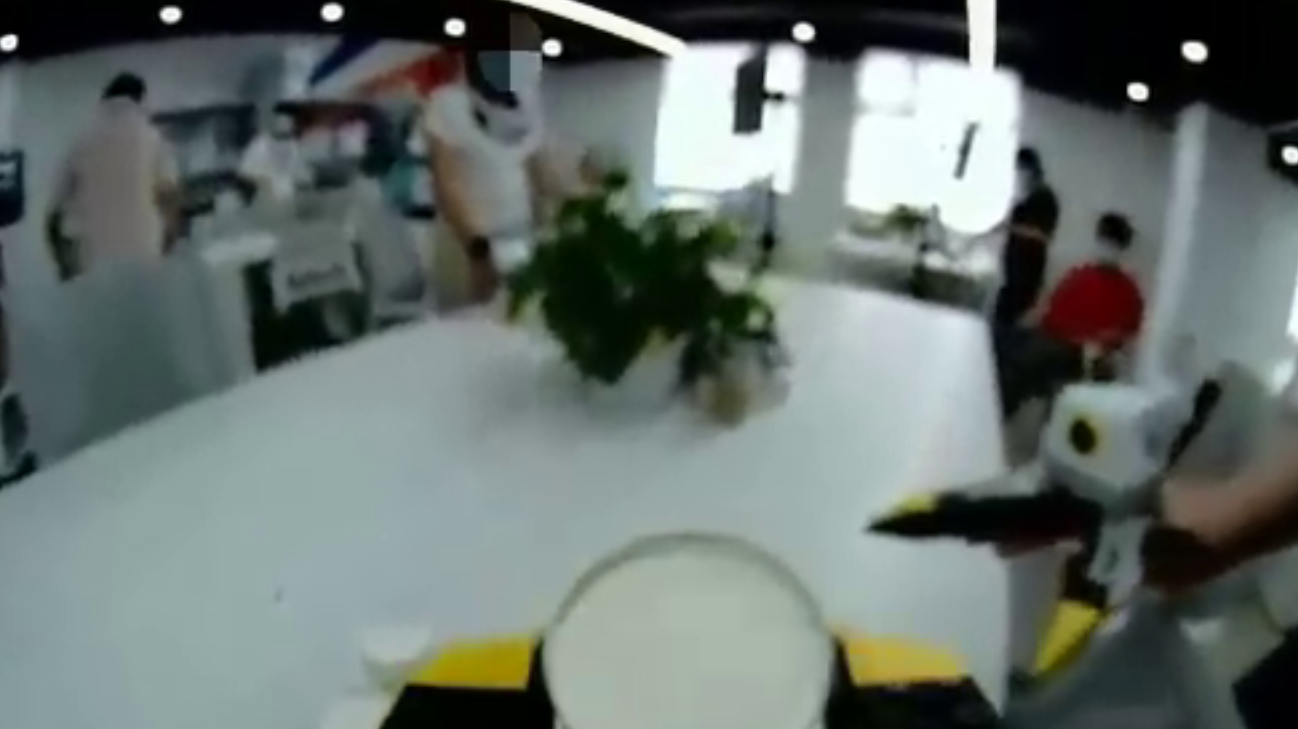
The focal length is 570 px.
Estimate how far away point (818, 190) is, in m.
4.891
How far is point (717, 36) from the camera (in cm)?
472.2
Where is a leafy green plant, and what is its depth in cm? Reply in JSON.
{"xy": [618, 284], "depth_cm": 71.1}
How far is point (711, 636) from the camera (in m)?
0.096
